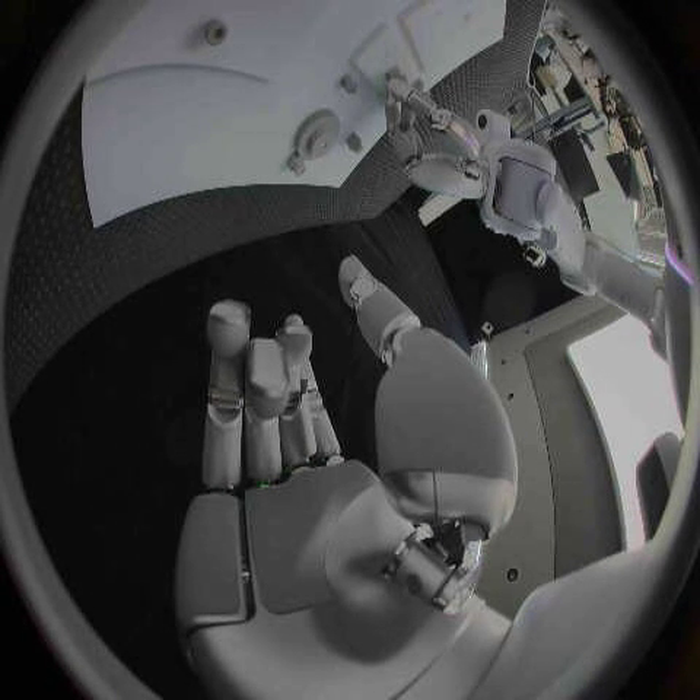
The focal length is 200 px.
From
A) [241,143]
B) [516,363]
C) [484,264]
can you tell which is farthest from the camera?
[484,264]

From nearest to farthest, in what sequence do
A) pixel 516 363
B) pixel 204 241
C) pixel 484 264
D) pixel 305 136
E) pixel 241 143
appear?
pixel 241 143 < pixel 305 136 < pixel 204 241 < pixel 516 363 < pixel 484 264

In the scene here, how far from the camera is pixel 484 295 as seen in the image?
2.21m

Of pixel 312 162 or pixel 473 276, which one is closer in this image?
pixel 312 162

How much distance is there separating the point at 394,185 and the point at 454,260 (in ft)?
7.19

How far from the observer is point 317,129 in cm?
17.3

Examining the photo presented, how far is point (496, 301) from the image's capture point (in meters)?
2.17

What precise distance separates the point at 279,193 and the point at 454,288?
8.647ft

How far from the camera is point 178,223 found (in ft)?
0.54

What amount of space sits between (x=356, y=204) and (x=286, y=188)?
0.30 metres

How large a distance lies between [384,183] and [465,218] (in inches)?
91.64

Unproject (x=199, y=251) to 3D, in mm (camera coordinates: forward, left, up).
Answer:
(231, 216, 116)

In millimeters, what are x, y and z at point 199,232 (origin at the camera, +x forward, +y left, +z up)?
(203, 195, 125)

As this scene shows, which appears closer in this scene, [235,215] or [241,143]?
[241,143]

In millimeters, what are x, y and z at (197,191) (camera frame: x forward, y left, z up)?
(152, 160, 137)

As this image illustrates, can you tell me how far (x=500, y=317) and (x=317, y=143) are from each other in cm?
298.4

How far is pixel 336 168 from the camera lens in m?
0.29

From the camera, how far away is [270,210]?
11.23 inches

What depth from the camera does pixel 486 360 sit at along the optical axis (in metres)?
2.18

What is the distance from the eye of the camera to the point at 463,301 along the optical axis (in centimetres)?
233.5

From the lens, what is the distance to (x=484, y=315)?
89.71 inches
